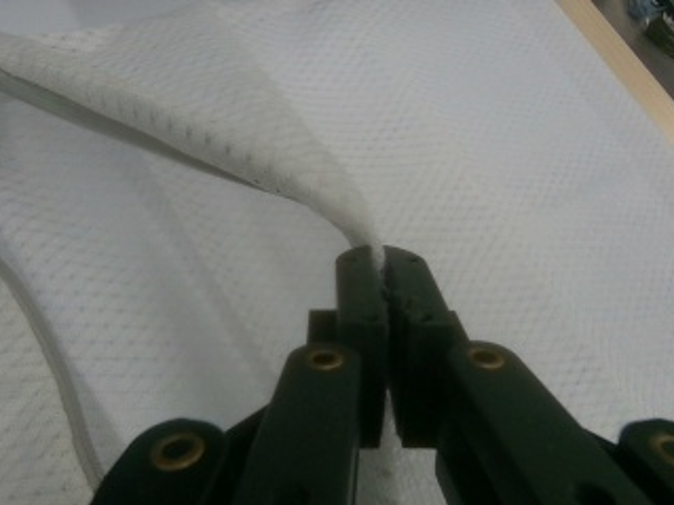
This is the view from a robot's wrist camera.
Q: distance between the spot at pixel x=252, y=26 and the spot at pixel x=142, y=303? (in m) About 0.173 m, straight-line.
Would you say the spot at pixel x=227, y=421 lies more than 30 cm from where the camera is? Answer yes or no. no
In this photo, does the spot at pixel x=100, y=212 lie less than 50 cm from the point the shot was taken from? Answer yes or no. yes
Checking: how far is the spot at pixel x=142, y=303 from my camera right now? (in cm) That's 18.4 cm.
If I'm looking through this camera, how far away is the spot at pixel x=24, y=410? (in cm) Somewhere near 15.9 cm.
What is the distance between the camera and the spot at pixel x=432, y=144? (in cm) The camera is 26.5 cm from the spot at pixel x=432, y=144.
